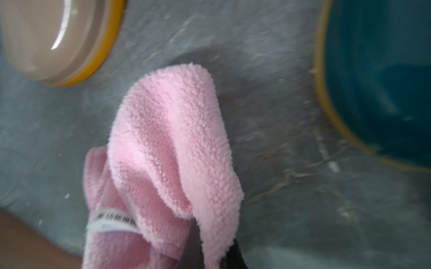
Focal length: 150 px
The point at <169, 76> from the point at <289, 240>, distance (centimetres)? 11.9 centimetres
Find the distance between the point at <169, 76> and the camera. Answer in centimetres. 8.4 centimetres
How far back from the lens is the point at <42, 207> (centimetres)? 24.3 centimetres
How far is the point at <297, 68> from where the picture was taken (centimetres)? 8.4 centimetres
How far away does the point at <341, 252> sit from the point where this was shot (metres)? 0.085 metres
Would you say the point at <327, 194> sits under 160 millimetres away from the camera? Yes
